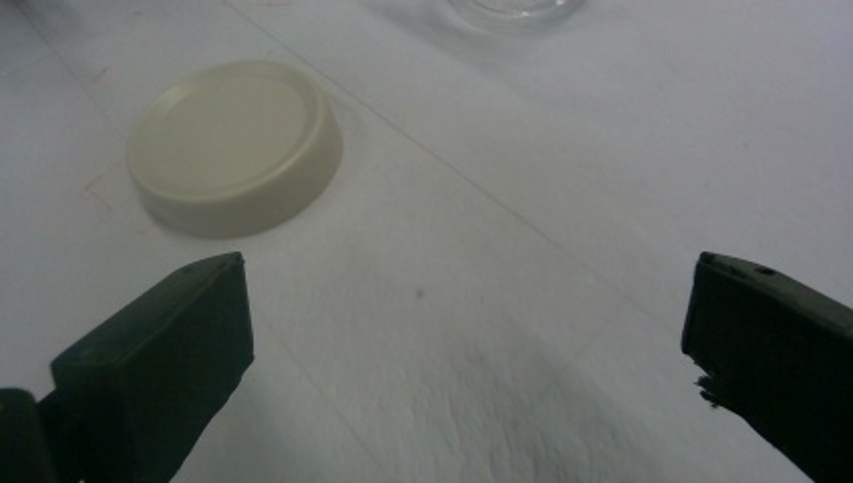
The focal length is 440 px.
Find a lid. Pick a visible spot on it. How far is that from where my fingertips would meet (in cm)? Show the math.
Where the fingertips would meet: at (460, 266), depth ≈ 11.2 cm
Lid: at (234, 143), depth ≈ 16.7 cm
Ahead = object depth - fingertip depth = 16.7 - 11.2 = 5.5 cm
Right of the fingertips ≈ -8.2 cm
Down from the fingertips ≈ -4.4 cm
Straight-line distance = √(ahead² + right² + down²) = √(5.5² + (-8.2)² + (-4.4)²) = 10.8 cm
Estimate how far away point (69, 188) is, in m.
0.19
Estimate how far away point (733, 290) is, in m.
0.08
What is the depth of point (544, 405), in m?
0.13
